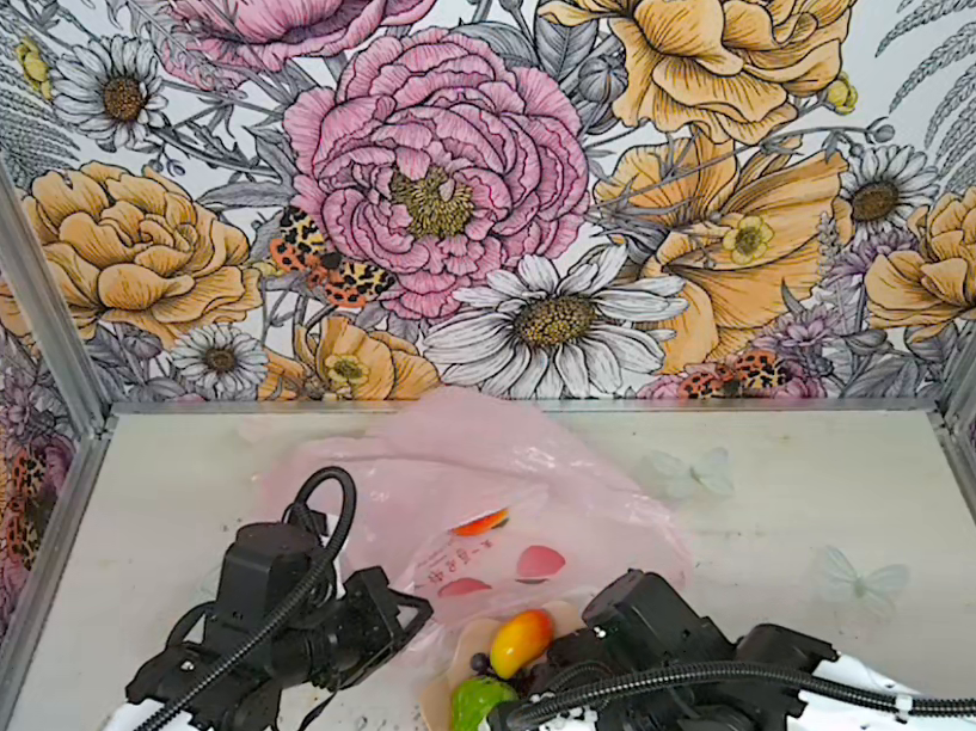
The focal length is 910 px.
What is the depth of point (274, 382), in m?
1.271
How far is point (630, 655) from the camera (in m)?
0.641
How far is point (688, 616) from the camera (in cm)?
63.7
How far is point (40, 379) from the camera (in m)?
1.153
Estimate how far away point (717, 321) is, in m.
1.191
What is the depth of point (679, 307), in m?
1.170
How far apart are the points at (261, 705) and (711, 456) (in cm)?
75.5
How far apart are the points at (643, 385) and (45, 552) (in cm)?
82.3
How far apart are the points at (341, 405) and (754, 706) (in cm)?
86.4
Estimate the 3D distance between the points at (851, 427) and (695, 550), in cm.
33.1
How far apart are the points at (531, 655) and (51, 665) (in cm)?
51.7
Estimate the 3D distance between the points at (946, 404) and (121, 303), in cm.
112.7
